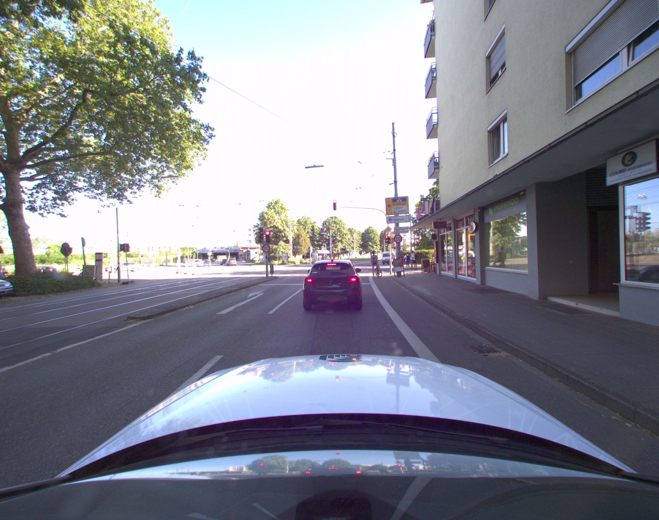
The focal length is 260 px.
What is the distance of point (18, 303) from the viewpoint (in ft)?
37.1

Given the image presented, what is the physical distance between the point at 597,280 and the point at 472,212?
5.26 meters

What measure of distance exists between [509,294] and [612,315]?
2944 millimetres

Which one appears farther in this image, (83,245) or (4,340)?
(83,245)

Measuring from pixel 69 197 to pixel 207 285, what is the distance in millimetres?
11676

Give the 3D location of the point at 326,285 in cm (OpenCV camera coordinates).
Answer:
(-8, 69, 715)

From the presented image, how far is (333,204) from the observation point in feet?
67.9

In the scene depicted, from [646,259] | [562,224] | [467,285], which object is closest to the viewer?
[646,259]

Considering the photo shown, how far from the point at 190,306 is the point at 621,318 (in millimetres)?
10492

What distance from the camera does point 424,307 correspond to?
24.5 ft

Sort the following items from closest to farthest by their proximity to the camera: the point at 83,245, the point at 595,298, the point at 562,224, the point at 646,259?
the point at 646,259 < the point at 595,298 < the point at 562,224 < the point at 83,245

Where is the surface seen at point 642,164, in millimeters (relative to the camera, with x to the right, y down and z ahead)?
(5276, -1593, 4165)

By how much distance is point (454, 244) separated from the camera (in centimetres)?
1343

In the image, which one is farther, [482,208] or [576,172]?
[482,208]

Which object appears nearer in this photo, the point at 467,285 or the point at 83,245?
the point at 467,285

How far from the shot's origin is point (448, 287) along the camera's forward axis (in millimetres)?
10029

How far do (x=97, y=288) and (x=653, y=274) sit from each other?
23471 mm

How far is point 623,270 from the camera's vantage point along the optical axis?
187 inches

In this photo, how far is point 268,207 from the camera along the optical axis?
61751 millimetres

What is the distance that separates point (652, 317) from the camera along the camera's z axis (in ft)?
13.9

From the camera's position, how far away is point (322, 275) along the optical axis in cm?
709

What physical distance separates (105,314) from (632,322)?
12.0 m

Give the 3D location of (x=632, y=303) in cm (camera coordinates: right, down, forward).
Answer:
(557, 79, 458)
